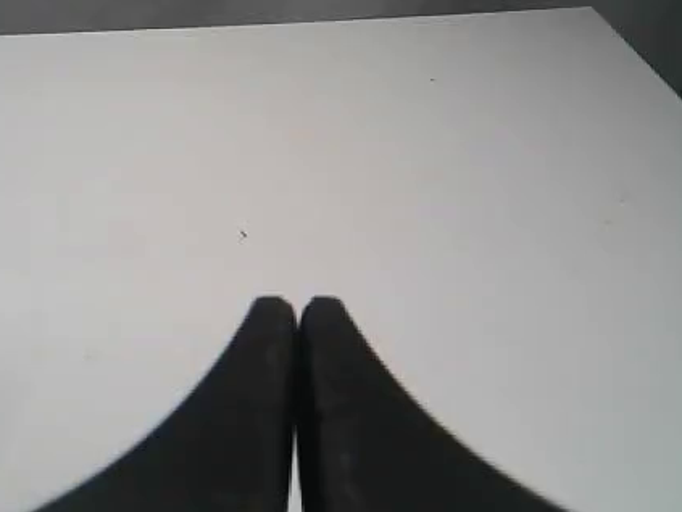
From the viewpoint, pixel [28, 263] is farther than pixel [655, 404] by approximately 2.2 inches.
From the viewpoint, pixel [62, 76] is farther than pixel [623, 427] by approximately 8.8 inches.
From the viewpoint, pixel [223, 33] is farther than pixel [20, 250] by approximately 8.2 inches.
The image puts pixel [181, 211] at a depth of 17.2 inches.
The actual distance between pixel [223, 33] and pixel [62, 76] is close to 5.3 inches.
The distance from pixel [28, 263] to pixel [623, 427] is 11.3 inches.
